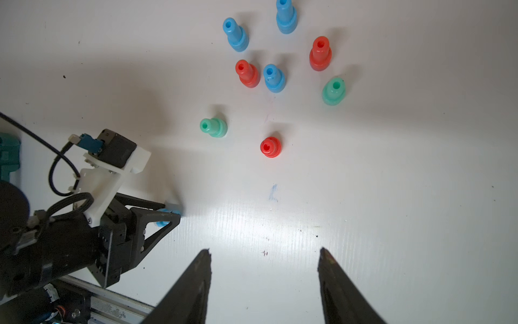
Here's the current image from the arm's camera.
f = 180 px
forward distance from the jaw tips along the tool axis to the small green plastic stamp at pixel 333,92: 15 cm
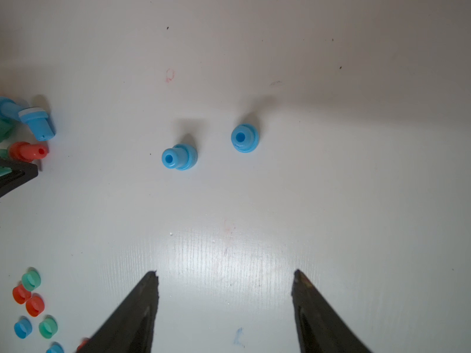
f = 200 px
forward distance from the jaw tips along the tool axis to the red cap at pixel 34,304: 12 cm
